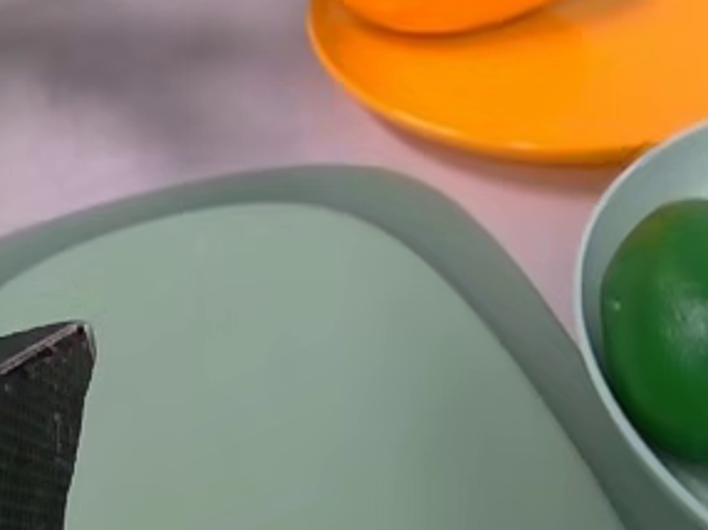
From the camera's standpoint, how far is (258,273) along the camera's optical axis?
0.30 m

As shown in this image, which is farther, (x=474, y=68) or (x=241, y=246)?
(x=474, y=68)

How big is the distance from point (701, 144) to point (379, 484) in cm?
15.4

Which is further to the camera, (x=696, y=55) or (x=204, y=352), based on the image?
(x=696, y=55)

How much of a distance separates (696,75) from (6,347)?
1.069 ft

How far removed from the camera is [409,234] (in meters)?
0.31

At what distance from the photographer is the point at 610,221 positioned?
0.29 metres

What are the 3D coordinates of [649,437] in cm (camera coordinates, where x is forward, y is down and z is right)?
(24.0, 4.2, 7.2)

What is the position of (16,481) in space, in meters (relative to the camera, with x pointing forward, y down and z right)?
(0.078, 0.018, -0.027)

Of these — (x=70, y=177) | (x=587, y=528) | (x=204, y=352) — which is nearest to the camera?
(x=587, y=528)

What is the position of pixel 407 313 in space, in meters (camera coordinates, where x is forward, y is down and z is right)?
(0.285, 0.014, 0.015)

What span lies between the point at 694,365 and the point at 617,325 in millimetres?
22

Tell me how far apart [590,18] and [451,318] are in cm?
17.5

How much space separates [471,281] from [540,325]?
0.088 feet

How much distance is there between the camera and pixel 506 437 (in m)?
0.25

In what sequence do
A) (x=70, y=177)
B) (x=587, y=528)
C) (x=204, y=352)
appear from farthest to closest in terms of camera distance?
(x=70, y=177) → (x=204, y=352) → (x=587, y=528)

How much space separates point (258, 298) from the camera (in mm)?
294

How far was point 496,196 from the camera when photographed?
1.066 feet

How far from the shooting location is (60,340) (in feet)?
0.30

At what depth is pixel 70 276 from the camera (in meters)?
0.30

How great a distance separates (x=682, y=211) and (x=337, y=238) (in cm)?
10.7

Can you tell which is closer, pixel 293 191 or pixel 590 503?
pixel 590 503

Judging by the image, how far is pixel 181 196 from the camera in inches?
13.09
